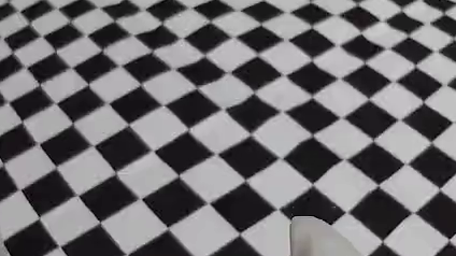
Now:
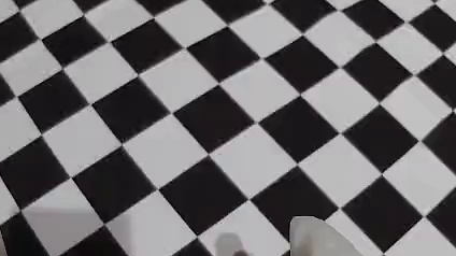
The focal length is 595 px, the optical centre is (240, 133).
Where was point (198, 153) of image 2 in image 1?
[232, 234]
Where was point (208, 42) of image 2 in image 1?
[236, 147]
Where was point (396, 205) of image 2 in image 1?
out of view
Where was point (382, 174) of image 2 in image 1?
out of view
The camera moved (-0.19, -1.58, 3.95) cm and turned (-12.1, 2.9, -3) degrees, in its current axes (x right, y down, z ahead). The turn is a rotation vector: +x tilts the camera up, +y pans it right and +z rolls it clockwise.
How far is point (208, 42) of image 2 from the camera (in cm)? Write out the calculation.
In image 1: (236, 147)
Lens distortion: small
With the camera's turn undone = (236, 147) rotated by (12.1, -2.9, 3) degrees = (208, 19)
Disparity in y = 19 - 42 = -23 px
Pixels from centre = 19 - 133 = -114 px
Depth = (focal length × move down - pixels from centre × move ahead) / disparity = (595 × (-1.58) - (-114) × 3.95) / (-23) = (-940.1 - (-450.3)) / (-23) = -489.8 / (-23) = 21.3 cm
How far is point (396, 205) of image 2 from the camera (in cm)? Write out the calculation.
In image 1: out of view, so can't triangulate
Depth by eye ≈ 18.4 cm
